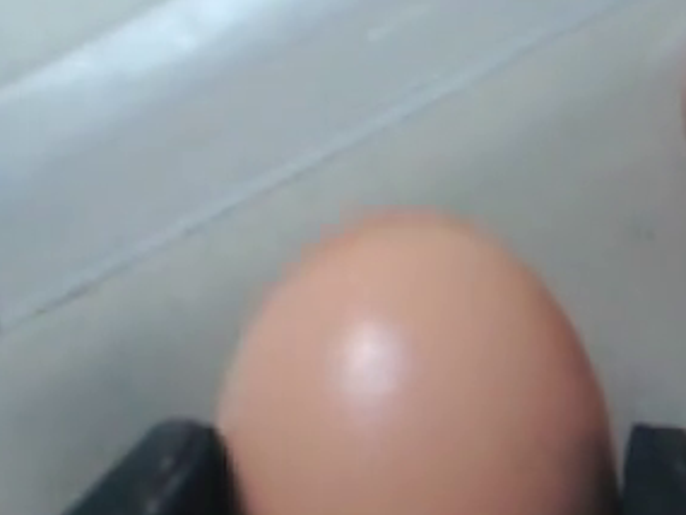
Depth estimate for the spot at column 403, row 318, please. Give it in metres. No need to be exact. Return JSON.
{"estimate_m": 0.11}
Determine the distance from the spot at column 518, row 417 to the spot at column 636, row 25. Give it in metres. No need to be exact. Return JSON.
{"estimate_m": 0.09}
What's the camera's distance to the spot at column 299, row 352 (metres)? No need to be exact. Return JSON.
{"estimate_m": 0.12}
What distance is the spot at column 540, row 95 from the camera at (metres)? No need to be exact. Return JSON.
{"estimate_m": 0.18}
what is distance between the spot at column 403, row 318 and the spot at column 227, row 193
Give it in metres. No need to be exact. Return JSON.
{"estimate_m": 0.07}
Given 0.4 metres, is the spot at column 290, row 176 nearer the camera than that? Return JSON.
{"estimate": true}
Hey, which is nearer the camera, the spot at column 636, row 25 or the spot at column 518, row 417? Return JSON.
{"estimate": "spot at column 518, row 417"}
